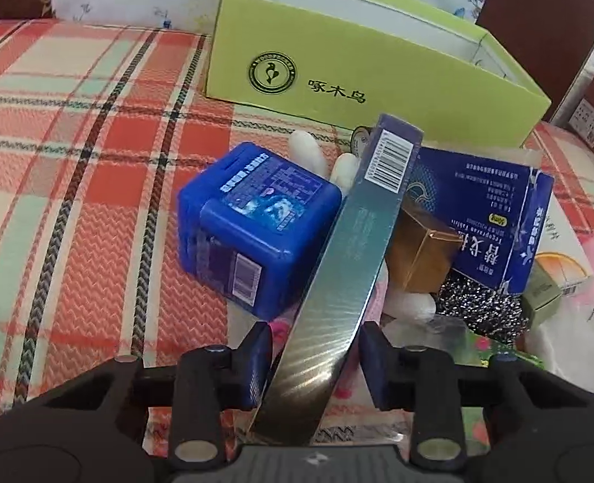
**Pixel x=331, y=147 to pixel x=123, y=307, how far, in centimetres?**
19.0

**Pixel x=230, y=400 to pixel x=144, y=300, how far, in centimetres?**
10.5

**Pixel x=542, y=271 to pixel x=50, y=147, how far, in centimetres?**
31.0

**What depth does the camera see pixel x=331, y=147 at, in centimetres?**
29.9

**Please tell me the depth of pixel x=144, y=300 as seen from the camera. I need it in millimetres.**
183

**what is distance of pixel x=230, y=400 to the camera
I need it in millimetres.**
95

